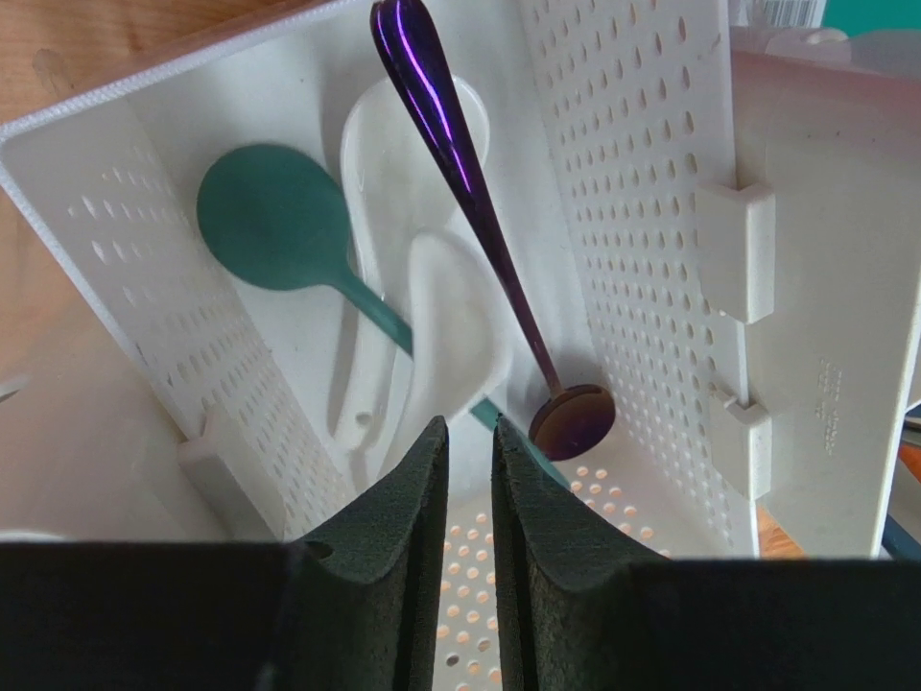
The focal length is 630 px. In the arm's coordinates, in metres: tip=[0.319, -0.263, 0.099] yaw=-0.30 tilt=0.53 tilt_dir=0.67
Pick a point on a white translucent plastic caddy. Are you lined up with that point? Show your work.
White translucent plastic caddy: at (629, 174)
Where the gripper would land: (399, 308)
Gap right in the picture ≈ 0.058 m
Gap up in the picture ≈ 0.052 m
Picture right, in the arm's axes = (cos(yaw), sin(yaw)) = (cos(-0.30), sin(-0.30)) = (0.955, -0.296)
Picture up, in the arm's axes = (-sin(yaw), cos(yaw)) = (0.296, 0.955)
Move = gap right · picture right + gap up · picture up = 0.058 · (0.955, -0.296) + 0.052 · (0.296, 0.955) = (0.071, 0.032) m
New position = tip + move = (0.319, -0.263) + (0.071, 0.032) = (0.390, -0.231) m
Length of the move = √(0.071² + 0.032²) = 0.078 m
Lined up (within 0.02 m)? 0.078 ≥ 0.02, so no
